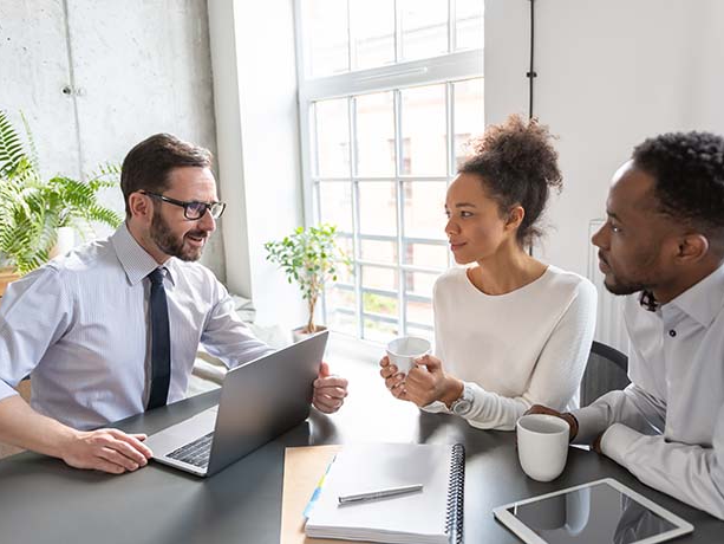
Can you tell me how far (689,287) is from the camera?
1056 millimetres

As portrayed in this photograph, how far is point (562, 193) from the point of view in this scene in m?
2.23

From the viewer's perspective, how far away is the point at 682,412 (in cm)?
105

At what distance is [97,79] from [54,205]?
81 centimetres

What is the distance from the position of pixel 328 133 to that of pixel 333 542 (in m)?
2.78

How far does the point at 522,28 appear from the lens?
7.37ft

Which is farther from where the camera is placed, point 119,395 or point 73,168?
point 73,168

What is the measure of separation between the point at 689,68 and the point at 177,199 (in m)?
1.60

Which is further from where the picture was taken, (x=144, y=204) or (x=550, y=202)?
(x=550, y=202)

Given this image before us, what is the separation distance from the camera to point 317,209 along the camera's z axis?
3.52 meters

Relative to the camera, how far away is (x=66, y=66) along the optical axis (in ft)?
9.28

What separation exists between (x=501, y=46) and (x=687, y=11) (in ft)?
2.14

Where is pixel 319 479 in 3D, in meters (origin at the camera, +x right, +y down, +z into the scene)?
(-0.07, 0.35, 1.03)

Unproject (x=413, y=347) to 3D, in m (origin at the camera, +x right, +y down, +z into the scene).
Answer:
(0.10, 0.15, 1.22)

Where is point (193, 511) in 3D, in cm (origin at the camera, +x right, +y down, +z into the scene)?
(-26, 37, 94)

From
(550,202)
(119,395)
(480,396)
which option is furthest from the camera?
(550,202)

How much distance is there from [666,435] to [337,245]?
2401 millimetres

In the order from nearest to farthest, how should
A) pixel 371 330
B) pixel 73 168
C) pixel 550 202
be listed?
1. pixel 550 202
2. pixel 73 168
3. pixel 371 330

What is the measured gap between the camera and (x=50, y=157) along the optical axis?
9.21 feet

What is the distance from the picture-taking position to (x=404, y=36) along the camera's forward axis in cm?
291

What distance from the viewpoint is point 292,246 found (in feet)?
10.2

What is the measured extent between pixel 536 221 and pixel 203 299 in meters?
0.95

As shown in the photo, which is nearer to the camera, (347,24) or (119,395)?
(119,395)
